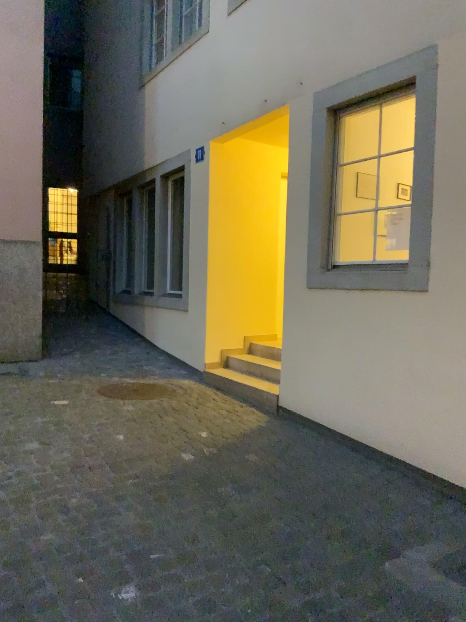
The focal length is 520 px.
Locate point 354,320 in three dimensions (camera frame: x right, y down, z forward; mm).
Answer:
(894, 121, 3777)

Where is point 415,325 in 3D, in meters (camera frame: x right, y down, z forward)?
(1.19, 0.14, 3.36)

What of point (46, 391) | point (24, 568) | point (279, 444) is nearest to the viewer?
point (24, 568)

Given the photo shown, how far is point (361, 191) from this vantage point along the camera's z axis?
4.57 metres

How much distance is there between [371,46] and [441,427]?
2625 mm

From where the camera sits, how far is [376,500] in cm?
300

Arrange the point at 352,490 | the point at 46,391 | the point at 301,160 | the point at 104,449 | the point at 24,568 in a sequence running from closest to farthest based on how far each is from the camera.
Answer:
the point at 24,568 → the point at 352,490 → the point at 104,449 → the point at 301,160 → the point at 46,391

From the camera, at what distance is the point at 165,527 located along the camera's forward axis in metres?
2.53

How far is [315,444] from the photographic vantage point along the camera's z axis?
12.4 feet

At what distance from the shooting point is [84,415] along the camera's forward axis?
4.00m

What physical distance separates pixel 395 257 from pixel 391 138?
173cm

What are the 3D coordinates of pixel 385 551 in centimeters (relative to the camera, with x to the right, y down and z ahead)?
(75, 120, 250)

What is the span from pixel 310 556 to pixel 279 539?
18 centimetres

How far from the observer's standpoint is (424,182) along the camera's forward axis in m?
3.29

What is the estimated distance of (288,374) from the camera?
4441 mm

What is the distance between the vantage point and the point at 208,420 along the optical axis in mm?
4172

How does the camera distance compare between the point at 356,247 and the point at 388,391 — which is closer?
the point at 388,391

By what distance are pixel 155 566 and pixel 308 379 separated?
225 centimetres

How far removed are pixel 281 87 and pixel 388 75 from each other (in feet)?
3.91

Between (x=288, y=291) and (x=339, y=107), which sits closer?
(x=339, y=107)

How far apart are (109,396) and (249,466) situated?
178 cm

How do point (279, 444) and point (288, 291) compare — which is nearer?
point (279, 444)

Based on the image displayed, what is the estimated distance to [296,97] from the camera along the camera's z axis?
14.0 feet
